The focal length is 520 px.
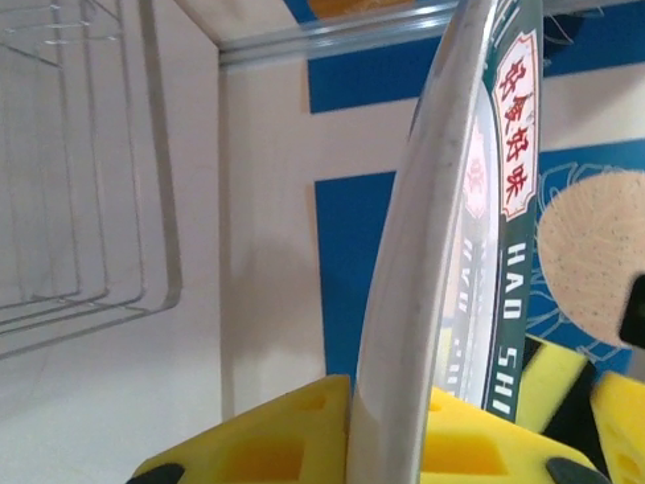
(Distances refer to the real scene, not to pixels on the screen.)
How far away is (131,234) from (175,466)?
0.531 meters

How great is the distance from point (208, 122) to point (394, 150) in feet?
0.915

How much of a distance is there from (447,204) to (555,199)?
723 millimetres

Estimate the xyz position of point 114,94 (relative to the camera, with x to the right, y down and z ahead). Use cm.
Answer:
(-21.9, -15.6, 55.3)

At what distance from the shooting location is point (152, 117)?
0.611 m

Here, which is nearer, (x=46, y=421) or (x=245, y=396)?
(x=46, y=421)

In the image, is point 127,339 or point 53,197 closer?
point 53,197

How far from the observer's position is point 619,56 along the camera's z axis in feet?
2.319

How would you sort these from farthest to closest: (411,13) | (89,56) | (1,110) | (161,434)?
(411,13) → (161,434) → (89,56) → (1,110)

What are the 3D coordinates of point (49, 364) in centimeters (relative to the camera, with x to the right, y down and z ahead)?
(-22.2, 9.9, 44.4)

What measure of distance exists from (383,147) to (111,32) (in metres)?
0.402

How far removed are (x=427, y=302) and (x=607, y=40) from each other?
0.826m

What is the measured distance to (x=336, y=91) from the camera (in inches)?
32.24

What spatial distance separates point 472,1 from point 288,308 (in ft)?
2.402

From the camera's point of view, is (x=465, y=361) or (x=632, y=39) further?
(x=632, y=39)

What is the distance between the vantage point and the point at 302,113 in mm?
830

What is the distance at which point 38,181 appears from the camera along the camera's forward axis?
44.6 centimetres

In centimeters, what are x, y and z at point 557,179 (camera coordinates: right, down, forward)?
(33.4, -8.9, 71.4)

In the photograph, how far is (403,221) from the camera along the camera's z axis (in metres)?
0.065

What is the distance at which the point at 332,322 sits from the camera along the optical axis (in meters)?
0.773

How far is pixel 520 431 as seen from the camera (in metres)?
0.070

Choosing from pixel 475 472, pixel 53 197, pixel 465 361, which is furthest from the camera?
pixel 53 197

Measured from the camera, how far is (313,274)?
79.0 cm
